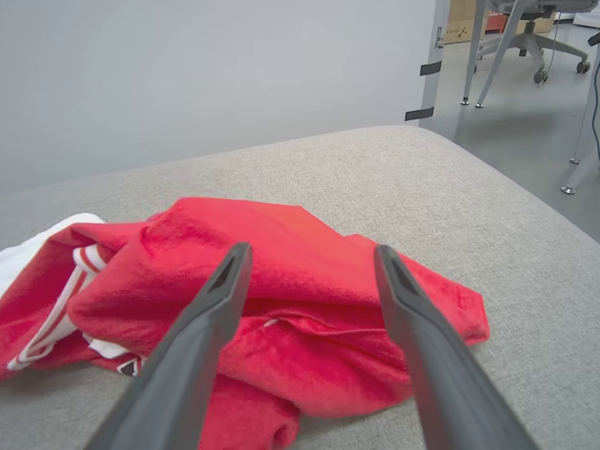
Input: The point at column 335, row 349 — depth? Use a full sentence.
Output: From the lens, the point at column 335, row 349 is about 16.4 cm away.
Input: please estimate depth for the point at column 499, row 145
Use a full sentence.
Output: The point at column 499, row 145 has a depth from the camera of 128.4 cm.
Input: For this image, determine the depth of the point at column 60, row 387. Use a full sentence.
Output: The point at column 60, row 387 lies at roughly 18.8 cm from the camera.
Input: Find which of the point at column 589, row 276 and the point at column 473, row 126 lies farther from the camera. Use a full sentence.
Output: Between the point at column 589, row 276 and the point at column 473, row 126, the greater distance from the camera belongs to the point at column 473, row 126.
